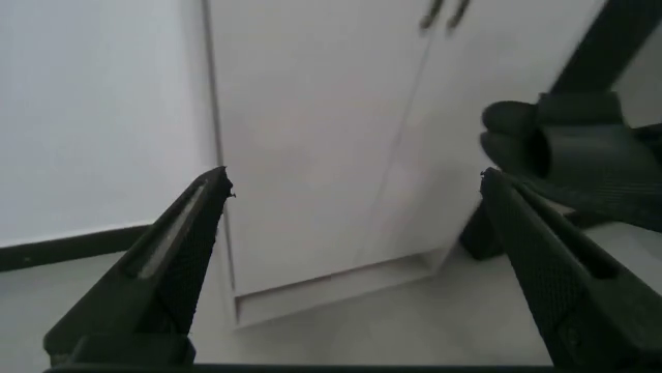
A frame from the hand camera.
The 3D distance between pixel (356,285) and pixel (52,59) comes to 60.3 cm.
The 3D distance between pixel (35,212) and pixel (446,282) comes to 77.9 cm.
The 3D distance between pixel (324,16) and pixel (233,340) comes to 54.4 cm.
